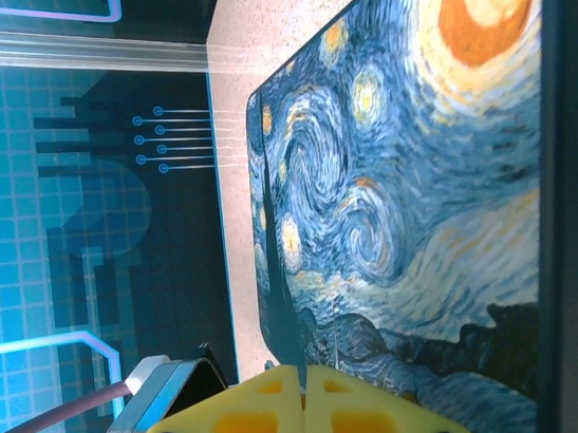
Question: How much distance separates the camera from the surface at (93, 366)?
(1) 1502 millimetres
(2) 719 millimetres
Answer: 2

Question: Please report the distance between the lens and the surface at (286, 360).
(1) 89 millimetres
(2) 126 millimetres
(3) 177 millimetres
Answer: 3

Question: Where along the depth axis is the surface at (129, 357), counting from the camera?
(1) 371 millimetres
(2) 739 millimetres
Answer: 2

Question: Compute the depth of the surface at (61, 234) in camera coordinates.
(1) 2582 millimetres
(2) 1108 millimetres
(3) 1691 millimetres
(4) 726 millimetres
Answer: 4

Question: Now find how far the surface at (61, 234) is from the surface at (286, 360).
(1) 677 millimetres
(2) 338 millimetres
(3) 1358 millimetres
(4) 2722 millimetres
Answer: 1

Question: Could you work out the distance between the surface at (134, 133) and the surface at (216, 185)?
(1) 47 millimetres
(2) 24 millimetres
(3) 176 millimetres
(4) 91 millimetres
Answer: 3

